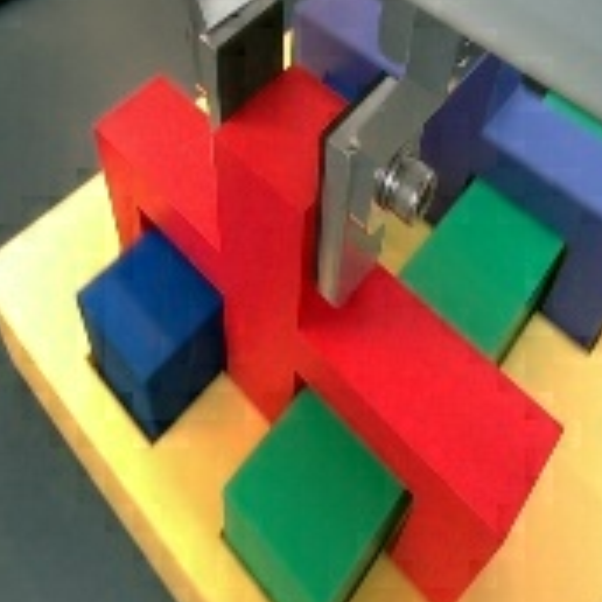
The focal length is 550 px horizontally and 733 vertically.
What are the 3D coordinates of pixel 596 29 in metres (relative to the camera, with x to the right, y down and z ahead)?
(0.032, -0.022, 0.062)

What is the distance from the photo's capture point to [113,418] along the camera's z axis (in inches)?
7.28

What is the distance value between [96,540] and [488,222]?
18.1 cm

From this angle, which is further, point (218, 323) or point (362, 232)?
point (218, 323)

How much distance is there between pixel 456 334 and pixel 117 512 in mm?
146

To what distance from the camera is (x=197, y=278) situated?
0.602 feet

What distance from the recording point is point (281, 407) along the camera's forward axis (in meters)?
0.175

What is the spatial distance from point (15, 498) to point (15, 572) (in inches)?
0.96

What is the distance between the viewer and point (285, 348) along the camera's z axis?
155mm

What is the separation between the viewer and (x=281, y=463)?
0.149 m

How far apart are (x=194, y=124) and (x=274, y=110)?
5.5cm

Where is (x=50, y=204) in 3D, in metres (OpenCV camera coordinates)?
(-0.143, -0.041, 0.304)

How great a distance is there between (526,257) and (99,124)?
0.152 m

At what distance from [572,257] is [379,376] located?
0.106 meters

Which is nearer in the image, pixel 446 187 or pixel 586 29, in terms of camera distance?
pixel 586 29

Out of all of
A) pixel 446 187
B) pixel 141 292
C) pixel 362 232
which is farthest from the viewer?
pixel 446 187

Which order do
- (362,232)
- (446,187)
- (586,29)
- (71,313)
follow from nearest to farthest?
(586,29)
(362,232)
(71,313)
(446,187)

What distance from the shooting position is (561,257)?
8.23 inches

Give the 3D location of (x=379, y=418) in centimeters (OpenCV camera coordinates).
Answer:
(1.9, 2.2, 13.5)

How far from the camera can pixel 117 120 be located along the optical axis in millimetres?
182

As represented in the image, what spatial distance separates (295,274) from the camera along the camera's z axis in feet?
0.441

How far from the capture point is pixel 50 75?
36.2cm

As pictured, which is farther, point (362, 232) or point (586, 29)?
point (362, 232)
